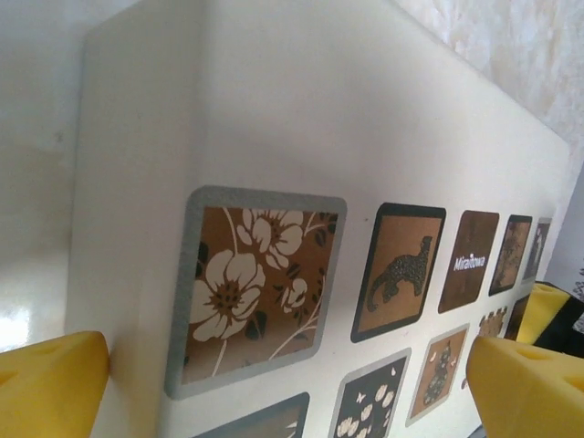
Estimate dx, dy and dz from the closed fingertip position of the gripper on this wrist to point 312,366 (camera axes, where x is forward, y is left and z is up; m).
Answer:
(0.004, -0.006, -0.005)

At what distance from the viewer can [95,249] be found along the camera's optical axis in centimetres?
10.3

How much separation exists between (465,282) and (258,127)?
0.408ft

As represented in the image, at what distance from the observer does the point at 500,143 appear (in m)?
0.147

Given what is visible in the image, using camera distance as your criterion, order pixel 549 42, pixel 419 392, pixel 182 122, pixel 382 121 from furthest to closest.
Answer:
pixel 549 42 > pixel 419 392 > pixel 382 121 > pixel 182 122

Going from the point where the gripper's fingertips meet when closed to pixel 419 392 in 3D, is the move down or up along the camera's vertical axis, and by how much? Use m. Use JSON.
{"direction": "down", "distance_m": 0.037}

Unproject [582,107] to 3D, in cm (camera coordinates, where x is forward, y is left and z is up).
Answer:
(52.6, -43.9, 17.0)

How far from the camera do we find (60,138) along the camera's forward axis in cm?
11.5

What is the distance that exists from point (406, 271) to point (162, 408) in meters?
0.082

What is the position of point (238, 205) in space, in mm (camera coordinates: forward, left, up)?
(75, 10, 3)

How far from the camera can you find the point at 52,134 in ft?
0.371

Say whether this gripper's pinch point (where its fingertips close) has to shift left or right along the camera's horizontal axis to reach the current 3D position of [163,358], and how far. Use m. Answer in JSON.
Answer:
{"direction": "left", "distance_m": 0.026}

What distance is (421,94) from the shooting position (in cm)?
10.5

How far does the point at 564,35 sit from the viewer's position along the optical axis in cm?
40.1

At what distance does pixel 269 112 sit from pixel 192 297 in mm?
41

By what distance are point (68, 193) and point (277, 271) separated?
0.272 feet

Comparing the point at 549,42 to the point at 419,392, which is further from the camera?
the point at 549,42

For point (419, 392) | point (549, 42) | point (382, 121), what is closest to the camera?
point (382, 121)

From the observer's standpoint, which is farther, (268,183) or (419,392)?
(419,392)

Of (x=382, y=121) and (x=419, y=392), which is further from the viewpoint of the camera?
(x=419, y=392)

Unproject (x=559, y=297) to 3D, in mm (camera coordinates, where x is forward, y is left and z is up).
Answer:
(250, -193, -53)

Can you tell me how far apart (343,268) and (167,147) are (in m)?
0.054

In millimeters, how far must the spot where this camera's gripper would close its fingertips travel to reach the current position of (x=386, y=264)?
40

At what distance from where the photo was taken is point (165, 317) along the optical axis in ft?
0.239

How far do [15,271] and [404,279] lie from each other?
127 mm

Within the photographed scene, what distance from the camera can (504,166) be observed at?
0.505 feet

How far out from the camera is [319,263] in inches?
3.59
